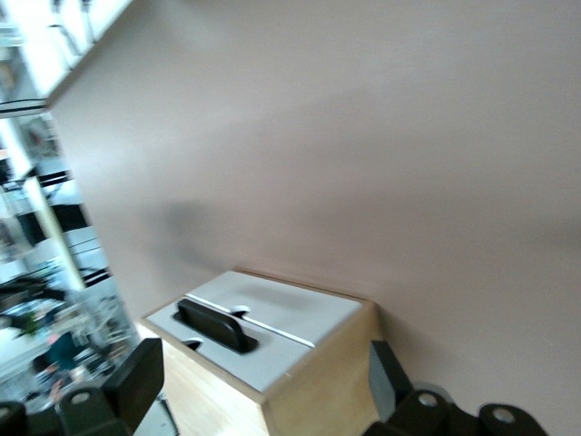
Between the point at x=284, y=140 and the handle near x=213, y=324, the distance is 10.4 inches.
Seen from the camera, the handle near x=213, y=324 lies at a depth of 18.1 inches.
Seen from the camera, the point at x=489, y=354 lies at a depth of 14.9 inches.
